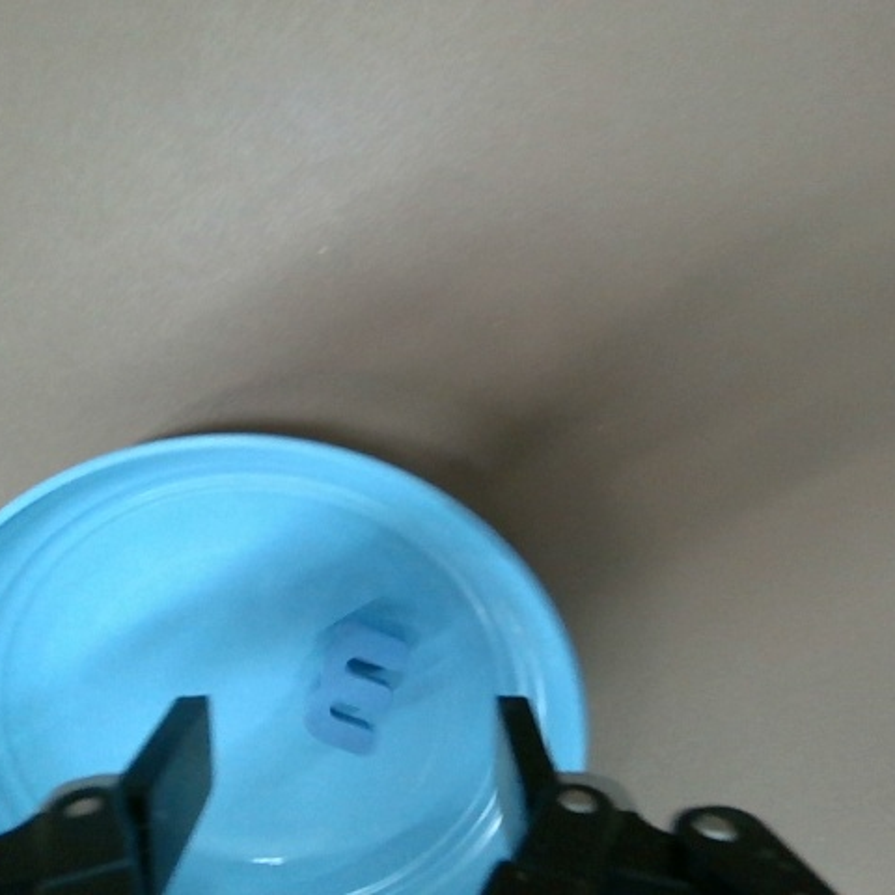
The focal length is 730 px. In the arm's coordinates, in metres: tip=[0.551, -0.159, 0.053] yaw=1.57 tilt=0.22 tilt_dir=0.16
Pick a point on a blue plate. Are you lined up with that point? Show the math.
Blue plate: pixel (289, 578)
Spot straight below the gripper: (355, 612)
Offset right in the image ≈ -0.019 m
Offset up in the image ≈ 0.012 m
Image right, in the arm's axes = (cos(yaw), sin(yaw)) = (cos(1.57), sin(1.57)) = (0.001, 1.000)
Image up, in the arm's axes = (-sin(yaw), cos(yaw)) = (-1.000, 0.001)
Move = offset right × image right + offset up × image up = -0.019 × (0.001, 1.000) + 0.012 × (-1.000, 0.001) = (-0.012, -0.019) m
New position = tip + move = (0.551, -0.159) + (-0.012, -0.019) = (0.539, -0.178) m
Distance to move = √((-0.012)² + (-0.019)²) = 0.022 m
Lined up (within 0.02 m)? 0.022 ≥ 0.02, so no
